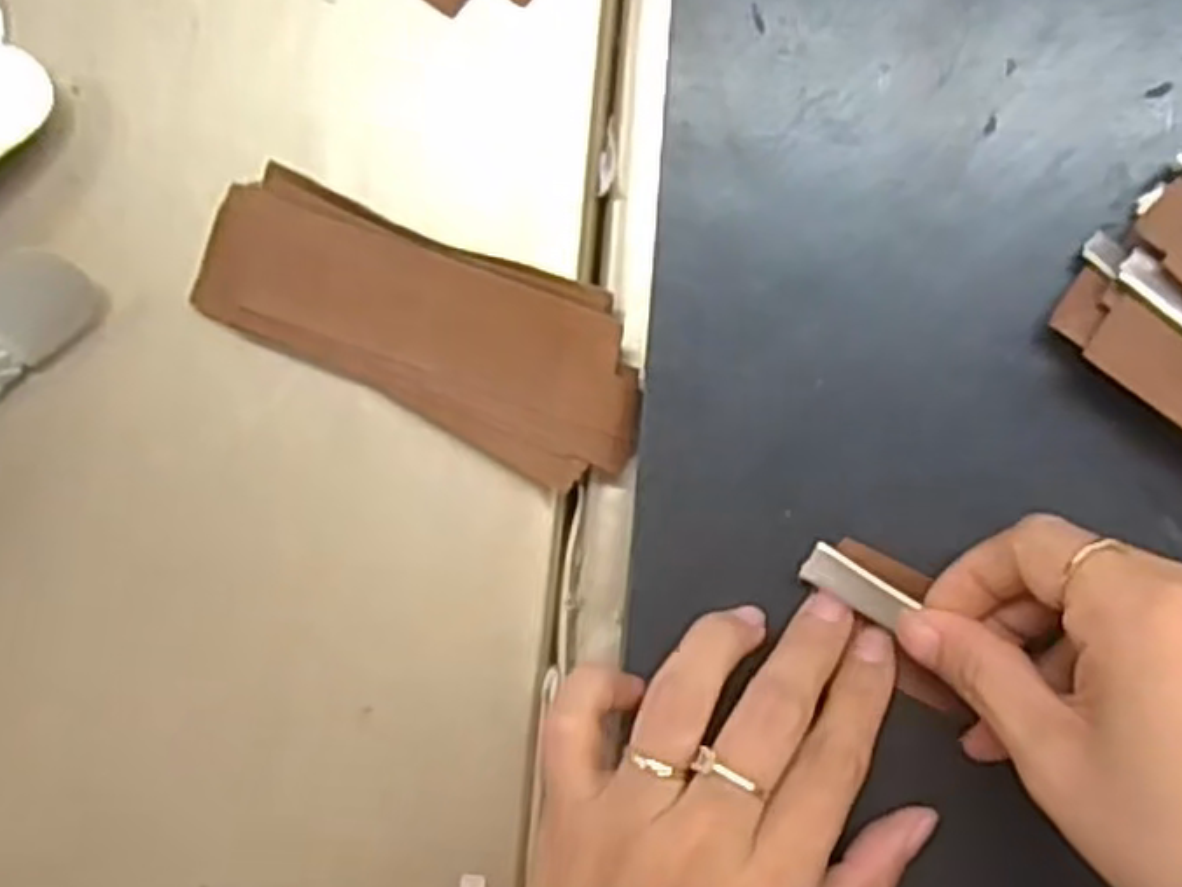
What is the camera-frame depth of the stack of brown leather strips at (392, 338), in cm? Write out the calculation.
Opposite edges: (215, 215), (636, 432)
Real span across the view ≈ 13.8 cm
Apparent span = √((636 - 215)² + (432 - 215)²) = 474 px
Focal length ≈ 1150 px
Distance from the camera = focal length × real span / apparent span = 1150 × 13.8 / 474 = 33.5 cm
